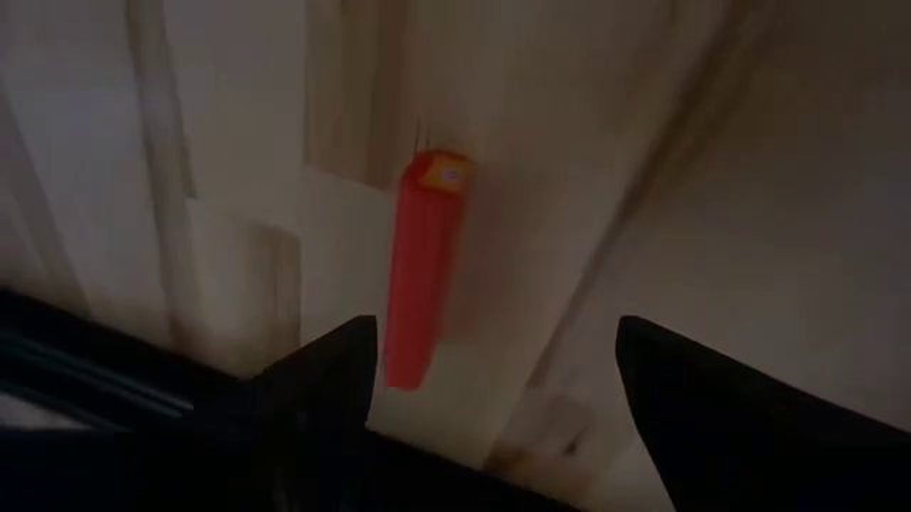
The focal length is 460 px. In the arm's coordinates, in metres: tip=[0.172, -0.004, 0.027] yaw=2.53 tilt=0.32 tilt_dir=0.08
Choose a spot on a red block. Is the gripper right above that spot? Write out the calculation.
Red block: at (423, 270)
Where the gripper would land: (521, 267)
Gap right in the picture ≈ -0.023 m
Gap up in the picture ≈ 0.007 m
Picture right, in the arm's axes = (cos(yaw), sin(yaw)) = (cos(2.53), sin(2.53)) = (-0.819, 0.574)
Picture up, in the arm's axes = (-sin(yaw), cos(yaw)) = (-0.574, -0.819)
Move = gap right · picture right + gap up · picture up = -0.023 · (-0.819, 0.574) + 0.007 · (-0.574, -0.819) = (0.015, -0.019) m
Target = tip + move = (0.172, -0.004) + (0.015, -0.019) = (0.187, -0.023) m
Distance to move = √(0.015² + (-0.019)²) = 0.024 m
Lined up (within 0.02 m)? 0.024 ≥ 0.02, so no
